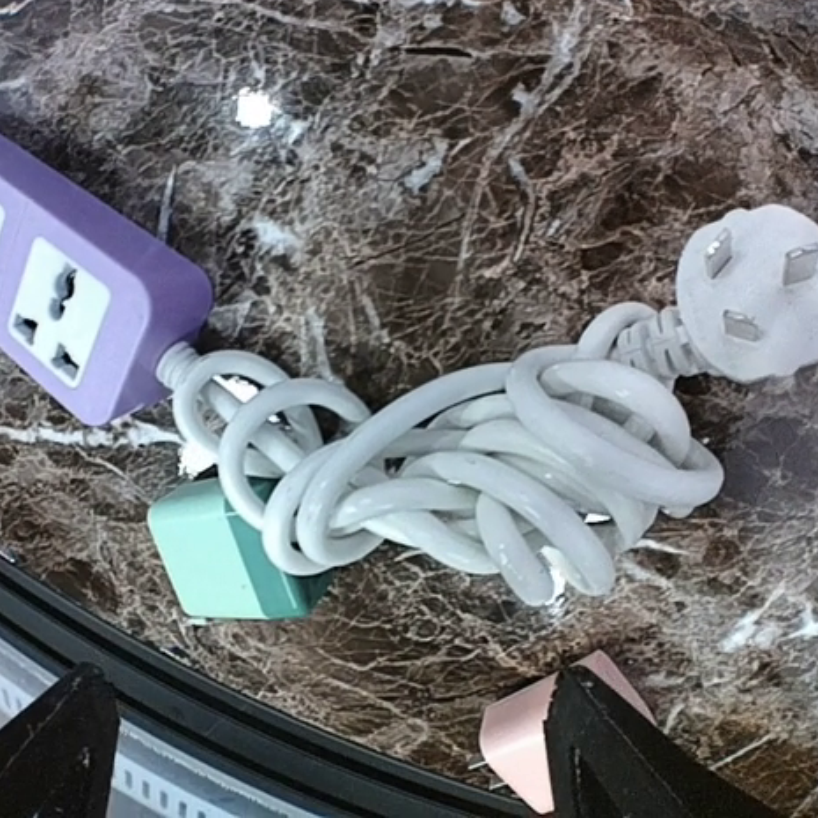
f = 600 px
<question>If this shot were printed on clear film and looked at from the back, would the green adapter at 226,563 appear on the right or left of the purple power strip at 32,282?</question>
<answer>Left</answer>
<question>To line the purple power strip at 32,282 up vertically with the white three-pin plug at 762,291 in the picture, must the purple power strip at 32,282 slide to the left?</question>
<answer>No</answer>
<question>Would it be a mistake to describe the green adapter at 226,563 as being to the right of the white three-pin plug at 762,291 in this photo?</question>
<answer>Yes</answer>
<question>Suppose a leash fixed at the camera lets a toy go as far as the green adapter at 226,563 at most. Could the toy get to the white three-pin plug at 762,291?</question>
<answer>Yes</answer>
